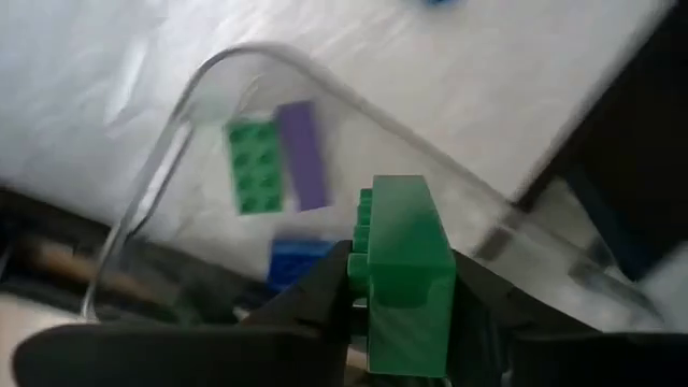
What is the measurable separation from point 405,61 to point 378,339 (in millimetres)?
211

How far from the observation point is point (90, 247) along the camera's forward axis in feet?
0.77

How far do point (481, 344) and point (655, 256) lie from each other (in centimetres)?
40.6

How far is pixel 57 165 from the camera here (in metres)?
0.23

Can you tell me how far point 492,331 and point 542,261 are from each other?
1.037ft

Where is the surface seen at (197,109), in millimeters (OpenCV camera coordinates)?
(-101, -60, 234)

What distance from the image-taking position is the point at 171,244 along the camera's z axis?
26.5 centimetres

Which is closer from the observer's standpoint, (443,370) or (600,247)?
(443,370)

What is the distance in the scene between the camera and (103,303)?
0.833ft

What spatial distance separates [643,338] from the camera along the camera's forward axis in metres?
0.03

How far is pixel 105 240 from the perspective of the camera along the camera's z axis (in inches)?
9.38

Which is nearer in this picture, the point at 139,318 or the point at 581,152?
the point at 139,318

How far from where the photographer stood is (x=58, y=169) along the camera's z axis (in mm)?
234

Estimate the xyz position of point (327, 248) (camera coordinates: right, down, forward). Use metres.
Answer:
(-0.015, 0.040, 0.271)

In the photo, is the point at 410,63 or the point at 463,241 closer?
the point at 410,63

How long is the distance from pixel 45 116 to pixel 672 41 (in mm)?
452

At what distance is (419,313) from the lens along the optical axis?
0.08m
